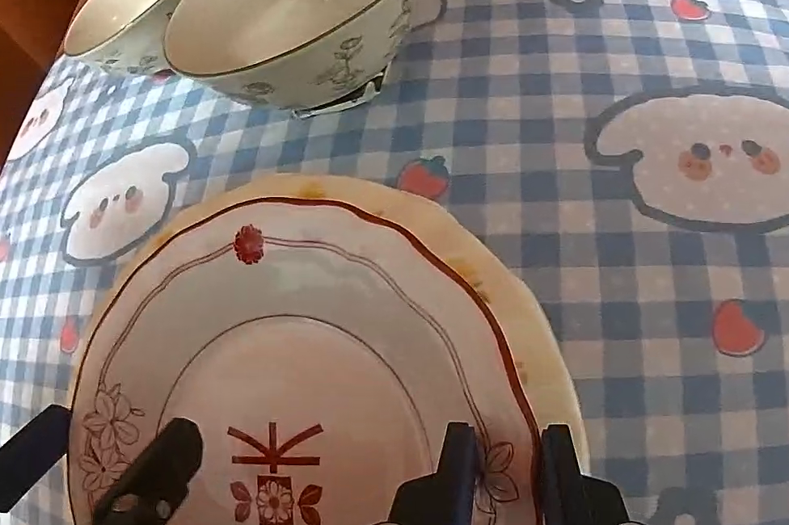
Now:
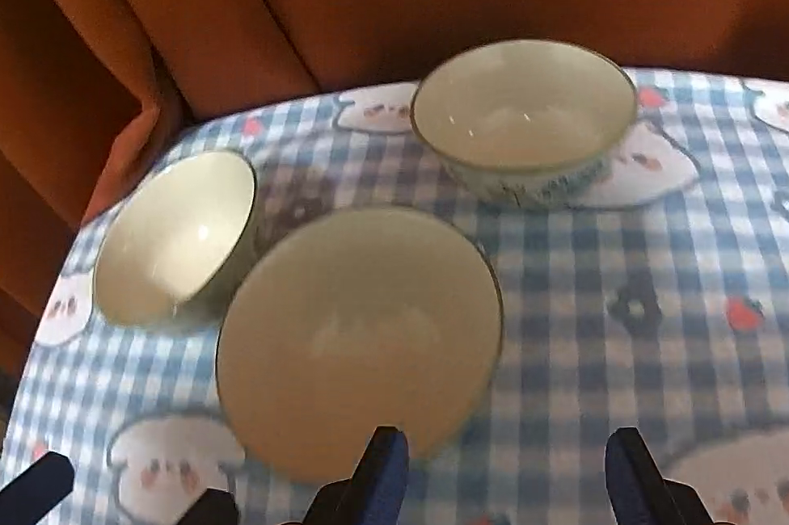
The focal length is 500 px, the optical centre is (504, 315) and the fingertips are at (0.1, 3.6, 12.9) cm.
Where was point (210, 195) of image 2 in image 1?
out of view
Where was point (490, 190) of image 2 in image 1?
out of view
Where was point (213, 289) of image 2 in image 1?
out of view
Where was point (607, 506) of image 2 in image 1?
[551, 144]
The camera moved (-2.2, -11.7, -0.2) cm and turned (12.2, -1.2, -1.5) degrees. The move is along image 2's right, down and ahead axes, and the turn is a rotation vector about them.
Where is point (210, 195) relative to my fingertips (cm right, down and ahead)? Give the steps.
In image 1: out of view, so can't triangulate
Estimated depth ~ 26.9 cm
Right of the camera ~ -18.6 cm
Down from the camera ~ -7.6 cm
Offset = (right, down, depth) - fingertips = (-18.6, -7.6, 26.9) - (0.1, 3.6, 12.9) = (-18.7, -11.2, 14.0) cm
Between the fingers? no
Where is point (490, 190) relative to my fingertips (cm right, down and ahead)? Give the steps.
In image 1: out of view, so can't triangulate
Estimated depth ~ 24.9 cm
Right of the camera ~ -0.7 cm
Down from the camera ~ -6.4 cm
Offset = (right, down, depth) - fingertips = (-0.7, -6.4, 24.9) - (0.1, 3.6, 12.9) = (-0.8, -10.0, 12.0) cm
Between the fingers? no
